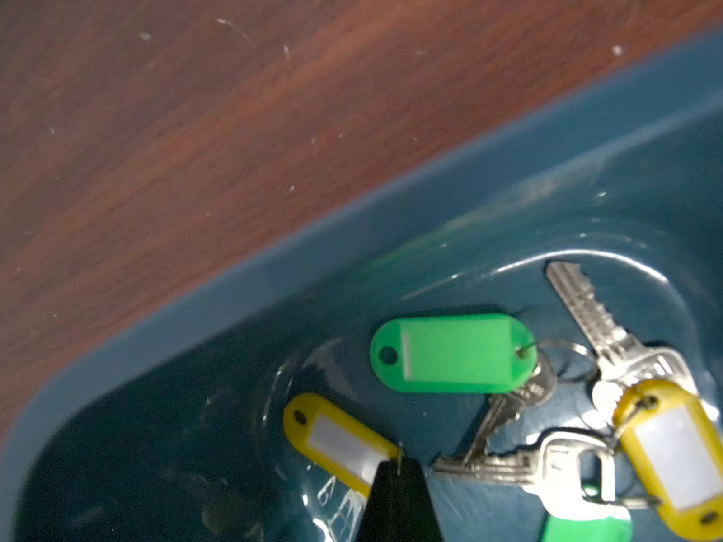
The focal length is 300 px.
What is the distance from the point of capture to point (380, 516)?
6.4 cm

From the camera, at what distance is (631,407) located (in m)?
0.074

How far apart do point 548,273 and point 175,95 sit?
0.123 metres

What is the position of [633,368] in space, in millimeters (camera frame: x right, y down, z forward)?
(72, 24, 72)

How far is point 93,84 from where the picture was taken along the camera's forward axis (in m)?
0.112

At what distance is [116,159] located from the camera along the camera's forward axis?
4.48 inches

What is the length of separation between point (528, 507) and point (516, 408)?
0.032m

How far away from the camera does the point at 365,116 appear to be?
0.089 m

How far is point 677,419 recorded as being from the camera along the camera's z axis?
70 millimetres

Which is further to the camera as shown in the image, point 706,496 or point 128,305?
point 128,305

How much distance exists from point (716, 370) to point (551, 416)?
0.041 metres

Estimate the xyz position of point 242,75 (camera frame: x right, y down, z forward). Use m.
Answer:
(-0.035, -0.055, 0.098)

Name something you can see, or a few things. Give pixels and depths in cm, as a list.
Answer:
- yellow tag (340, 442): 9.5 cm
- green tag (451, 352): 8.4 cm
- small silver metal keys (598, 324): 7.4 cm

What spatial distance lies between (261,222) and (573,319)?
0.096m

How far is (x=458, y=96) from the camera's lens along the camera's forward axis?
82 mm

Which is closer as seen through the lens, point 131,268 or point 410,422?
point 410,422

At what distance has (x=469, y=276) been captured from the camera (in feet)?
0.268
